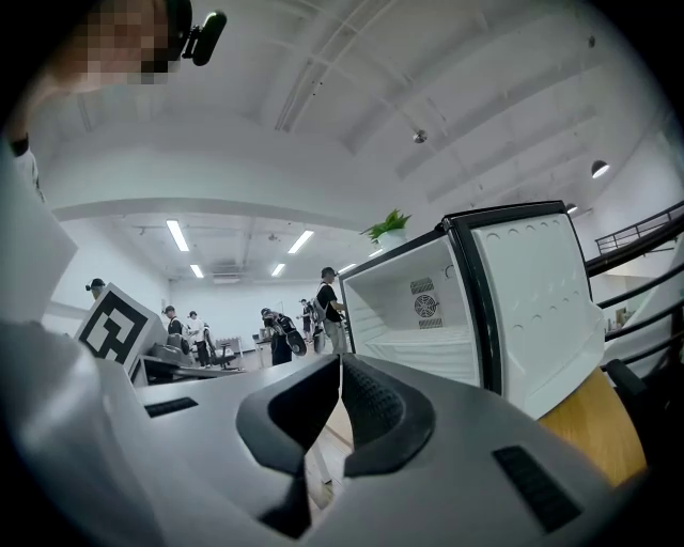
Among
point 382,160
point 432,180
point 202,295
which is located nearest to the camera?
point 382,160

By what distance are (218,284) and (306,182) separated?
15.566 feet

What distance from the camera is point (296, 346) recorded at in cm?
236.4

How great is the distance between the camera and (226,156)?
3.836ft

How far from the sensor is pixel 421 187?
3.173 m

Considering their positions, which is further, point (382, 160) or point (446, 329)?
point (382, 160)

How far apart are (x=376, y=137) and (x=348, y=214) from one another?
4.994 ft

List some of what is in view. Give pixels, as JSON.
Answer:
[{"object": "shelf", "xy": [439, 348]}]

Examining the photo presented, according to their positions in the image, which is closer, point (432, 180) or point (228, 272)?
point (432, 180)

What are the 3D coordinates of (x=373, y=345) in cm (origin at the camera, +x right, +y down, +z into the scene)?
(11.4, 26.5, 55.6)

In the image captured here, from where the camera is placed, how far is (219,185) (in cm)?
110.2

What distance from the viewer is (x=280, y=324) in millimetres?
2422

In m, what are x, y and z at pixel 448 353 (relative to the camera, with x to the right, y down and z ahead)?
(0.353, 0.267, 0.450)

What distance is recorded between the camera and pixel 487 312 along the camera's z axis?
0.208m

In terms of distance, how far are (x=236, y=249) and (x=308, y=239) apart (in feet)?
6.265

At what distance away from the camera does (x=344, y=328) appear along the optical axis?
2263 millimetres

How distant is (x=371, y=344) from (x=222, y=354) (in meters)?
3.661

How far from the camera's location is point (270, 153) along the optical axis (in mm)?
1467
